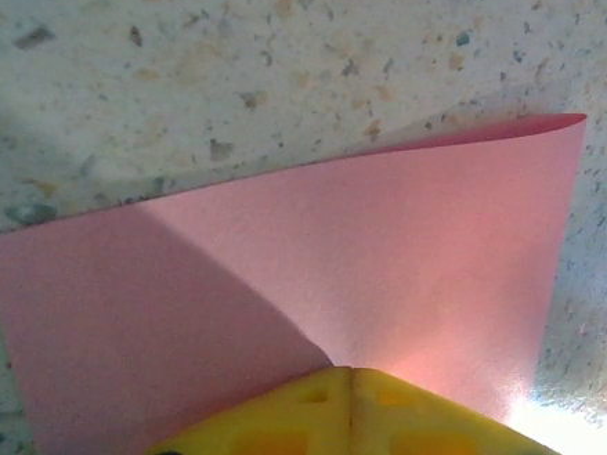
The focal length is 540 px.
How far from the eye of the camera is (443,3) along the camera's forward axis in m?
0.076

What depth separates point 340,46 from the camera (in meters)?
0.070

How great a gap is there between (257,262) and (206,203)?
12 millimetres

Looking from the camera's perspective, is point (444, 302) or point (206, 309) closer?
point (206, 309)

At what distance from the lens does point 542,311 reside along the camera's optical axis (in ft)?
0.412

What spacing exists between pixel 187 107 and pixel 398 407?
0.049 meters

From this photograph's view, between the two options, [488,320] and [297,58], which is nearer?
[297,58]

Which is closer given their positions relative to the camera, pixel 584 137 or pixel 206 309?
pixel 206 309

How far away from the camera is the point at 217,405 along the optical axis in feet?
0.265

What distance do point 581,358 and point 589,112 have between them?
77mm

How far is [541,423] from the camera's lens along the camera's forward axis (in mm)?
149

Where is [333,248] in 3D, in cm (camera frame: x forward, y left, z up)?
(8.2, -0.5, -0.3)

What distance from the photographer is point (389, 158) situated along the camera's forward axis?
0.265 feet

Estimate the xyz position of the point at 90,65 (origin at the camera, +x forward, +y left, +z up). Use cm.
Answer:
(5.5, 2.1, 1.6)

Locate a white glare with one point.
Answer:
(593, 443)

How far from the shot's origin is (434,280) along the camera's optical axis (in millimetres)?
98

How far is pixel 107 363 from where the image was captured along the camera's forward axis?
0.068 m

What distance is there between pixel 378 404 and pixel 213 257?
31 millimetres
